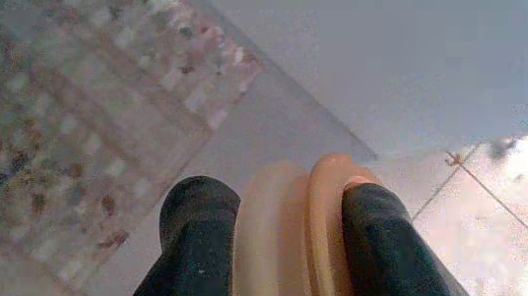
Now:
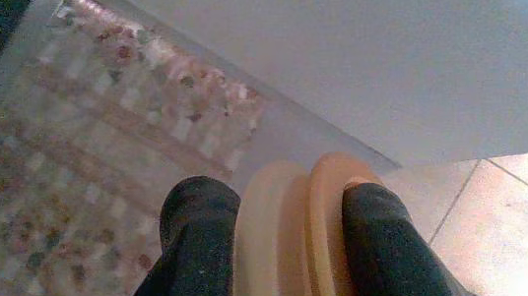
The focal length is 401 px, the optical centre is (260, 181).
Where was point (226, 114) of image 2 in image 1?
[218, 73]
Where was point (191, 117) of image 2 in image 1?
[183, 69]
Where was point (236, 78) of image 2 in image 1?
[236, 40]
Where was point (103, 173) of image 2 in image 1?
[84, 107]
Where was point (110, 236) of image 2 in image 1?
[78, 171]
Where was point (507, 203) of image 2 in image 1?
[474, 214]
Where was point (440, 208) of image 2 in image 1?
[409, 207]
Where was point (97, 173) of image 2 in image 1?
[77, 105]
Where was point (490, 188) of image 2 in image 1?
[460, 196]
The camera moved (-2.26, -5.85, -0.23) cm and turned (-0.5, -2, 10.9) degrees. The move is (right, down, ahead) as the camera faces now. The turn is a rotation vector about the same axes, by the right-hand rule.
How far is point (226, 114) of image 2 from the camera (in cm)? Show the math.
In image 1: (218, 73)
Lens distortion: small
With the camera's turn undone = (218, 73) rotated by (0.5, 2, -10.9) degrees = (212, 78)
Shift in y = 78 - 114 = -36 px
Pixels from centre = 78 - 181 = -103 px
Depth = (focal length · move down - pixels from centre · move ahead) / shift = (401 · (-5.85) - (-103) · (-0.23)) / (-36) = (-2345.85 - 23.69) / (-36) = -2369.54 / (-36) = 65.8 cm
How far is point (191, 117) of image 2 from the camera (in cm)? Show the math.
In image 1: (183, 69)
Lens distortion: small
With the camera's turn undone = (183, 69) rotated by (0.5, 2, -10.9) degrees = (177, 81)
Shift in y = 81 - 117 = -36 px
Pixels from centre = 81 - 181 = -100 px
Depth = (focal length · move down - pixels from centre · move ahead) / shift = (401 · (-5.85) - (-100) · (-0.23)) / (-36) = (-2345.85 - 23) / (-36) = -2368.85 / (-36) = 65.8 cm
